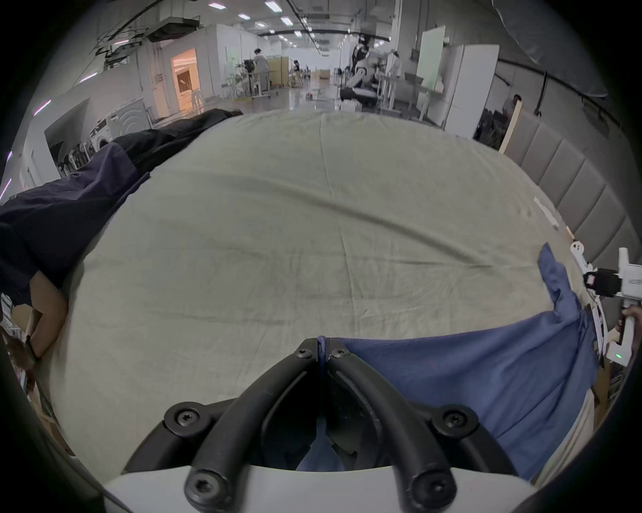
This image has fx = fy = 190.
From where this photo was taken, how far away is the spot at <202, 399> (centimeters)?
That's 10.8 cm.
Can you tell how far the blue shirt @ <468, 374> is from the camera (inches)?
Maybe 4.6 in.
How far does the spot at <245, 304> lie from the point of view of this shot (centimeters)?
It's roughly 16.4 cm from the lens.
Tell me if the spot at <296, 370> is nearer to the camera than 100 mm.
yes
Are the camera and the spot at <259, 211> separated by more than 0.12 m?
yes
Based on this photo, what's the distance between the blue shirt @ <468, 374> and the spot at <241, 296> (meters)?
Approximately 0.227 m.
